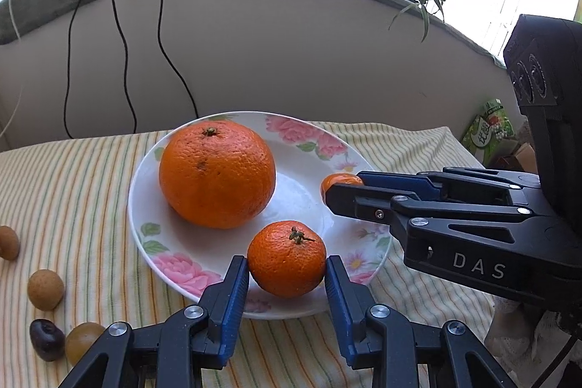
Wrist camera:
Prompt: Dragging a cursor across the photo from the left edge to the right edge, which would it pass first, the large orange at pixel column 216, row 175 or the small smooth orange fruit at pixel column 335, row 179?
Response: The large orange.

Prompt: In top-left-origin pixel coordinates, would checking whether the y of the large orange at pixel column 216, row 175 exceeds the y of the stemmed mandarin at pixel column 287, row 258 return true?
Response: No.

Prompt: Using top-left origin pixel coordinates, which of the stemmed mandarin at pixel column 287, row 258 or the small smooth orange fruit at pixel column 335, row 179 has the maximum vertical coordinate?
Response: The stemmed mandarin.

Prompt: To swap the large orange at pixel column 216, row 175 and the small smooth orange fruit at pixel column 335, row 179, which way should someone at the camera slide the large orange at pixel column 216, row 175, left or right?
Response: Right.

